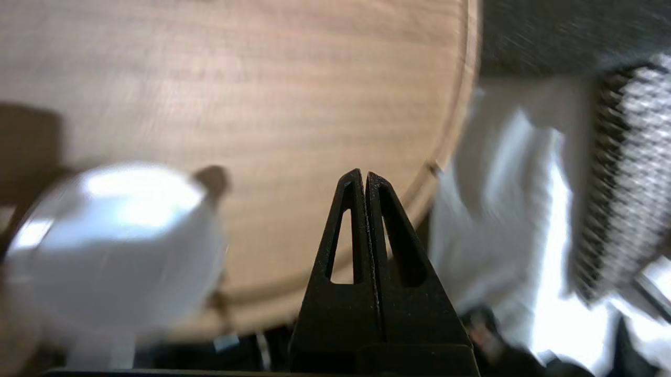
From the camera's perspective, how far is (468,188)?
65.5 centimetres

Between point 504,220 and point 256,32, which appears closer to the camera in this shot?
point 256,32

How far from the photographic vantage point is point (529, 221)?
606 millimetres

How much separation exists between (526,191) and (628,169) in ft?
0.482

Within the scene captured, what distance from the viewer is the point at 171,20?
0.576 ft

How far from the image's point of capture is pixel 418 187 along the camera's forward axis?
1.020ft

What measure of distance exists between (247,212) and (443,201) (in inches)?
20.72

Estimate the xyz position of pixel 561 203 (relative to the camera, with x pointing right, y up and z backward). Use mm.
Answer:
(372, -21, -550)

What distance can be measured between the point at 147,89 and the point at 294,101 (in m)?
0.088

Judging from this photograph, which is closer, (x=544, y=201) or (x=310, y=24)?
(x=310, y=24)

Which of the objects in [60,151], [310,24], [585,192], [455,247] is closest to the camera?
[60,151]

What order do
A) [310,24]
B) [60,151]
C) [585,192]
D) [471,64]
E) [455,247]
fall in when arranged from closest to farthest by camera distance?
[60,151] < [310,24] < [471,64] < [585,192] < [455,247]

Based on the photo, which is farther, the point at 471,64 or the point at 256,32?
the point at 471,64

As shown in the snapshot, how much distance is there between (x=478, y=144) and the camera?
24.36 inches

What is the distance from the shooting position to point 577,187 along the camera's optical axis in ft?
1.724

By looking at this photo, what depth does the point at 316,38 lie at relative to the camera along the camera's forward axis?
22.7cm

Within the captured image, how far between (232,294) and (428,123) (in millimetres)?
217

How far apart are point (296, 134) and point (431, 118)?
13.9 centimetres

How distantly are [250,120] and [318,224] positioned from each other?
0.094m

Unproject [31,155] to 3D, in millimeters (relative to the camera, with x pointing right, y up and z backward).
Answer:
(-140, 17, -157)

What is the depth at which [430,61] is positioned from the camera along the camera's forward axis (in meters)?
0.296

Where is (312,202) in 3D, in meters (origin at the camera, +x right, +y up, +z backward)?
(-0.016, -0.008, -0.254)

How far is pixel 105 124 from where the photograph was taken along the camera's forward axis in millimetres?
171
